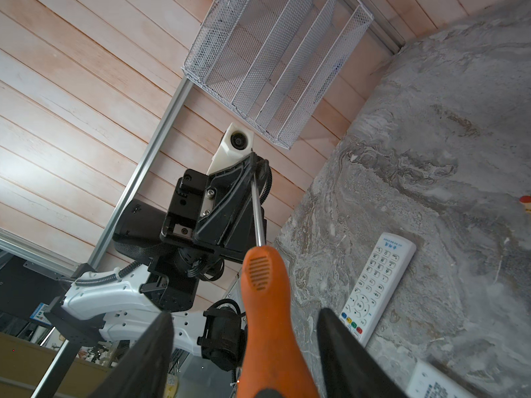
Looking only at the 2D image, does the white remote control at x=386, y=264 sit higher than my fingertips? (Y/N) Y.
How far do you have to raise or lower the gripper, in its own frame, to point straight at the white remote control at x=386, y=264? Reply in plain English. It's 13.7cm down in the gripper's frame.
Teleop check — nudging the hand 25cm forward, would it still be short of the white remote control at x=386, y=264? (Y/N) N
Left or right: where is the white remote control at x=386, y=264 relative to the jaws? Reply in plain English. I'm going with right.
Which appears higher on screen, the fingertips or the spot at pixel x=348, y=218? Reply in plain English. The spot at pixel x=348, y=218 is higher in the frame.
